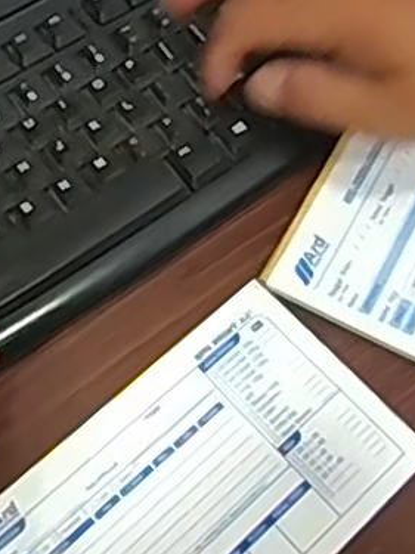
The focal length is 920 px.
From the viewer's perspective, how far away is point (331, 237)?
1.360ft

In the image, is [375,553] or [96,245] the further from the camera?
[96,245]

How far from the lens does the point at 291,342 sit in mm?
398

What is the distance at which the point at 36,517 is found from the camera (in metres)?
0.374

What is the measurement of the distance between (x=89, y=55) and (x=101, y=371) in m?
0.157

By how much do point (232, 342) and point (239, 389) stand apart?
0.022 meters

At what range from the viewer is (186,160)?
1.392 feet

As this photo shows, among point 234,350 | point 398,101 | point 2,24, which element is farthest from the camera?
point 2,24

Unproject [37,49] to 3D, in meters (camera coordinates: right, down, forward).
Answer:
(-0.084, -0.112, 0.453)

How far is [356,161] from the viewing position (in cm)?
43.1

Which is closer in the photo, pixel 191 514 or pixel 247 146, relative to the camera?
pixel 191 514

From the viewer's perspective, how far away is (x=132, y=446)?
38.4 centimetres

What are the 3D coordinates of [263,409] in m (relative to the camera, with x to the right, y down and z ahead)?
(0.024, 0.055, 0.387)

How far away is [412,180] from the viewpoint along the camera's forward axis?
1.390 feet

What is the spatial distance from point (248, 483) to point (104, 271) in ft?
0.373

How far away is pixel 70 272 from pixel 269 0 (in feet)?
0.482

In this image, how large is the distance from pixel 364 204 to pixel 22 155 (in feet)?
0.523

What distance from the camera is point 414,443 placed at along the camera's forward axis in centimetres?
37.5

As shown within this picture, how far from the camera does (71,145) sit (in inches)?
16.88

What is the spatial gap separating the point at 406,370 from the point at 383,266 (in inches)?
1.87

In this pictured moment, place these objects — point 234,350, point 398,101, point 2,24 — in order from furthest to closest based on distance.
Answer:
point 2,24 > point 234,350 > point 398,101

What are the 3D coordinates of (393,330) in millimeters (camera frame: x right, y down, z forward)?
(81, 23, 394)

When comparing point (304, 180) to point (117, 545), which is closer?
point (117, 545)
